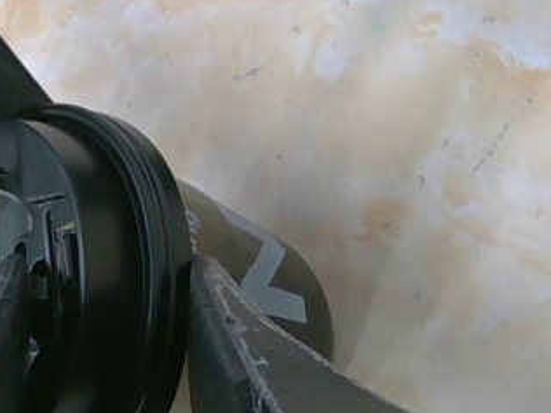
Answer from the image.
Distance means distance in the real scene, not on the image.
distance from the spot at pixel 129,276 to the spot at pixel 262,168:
11.2 cm
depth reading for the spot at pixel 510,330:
19.3 cm
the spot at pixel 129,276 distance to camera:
13.9 cm
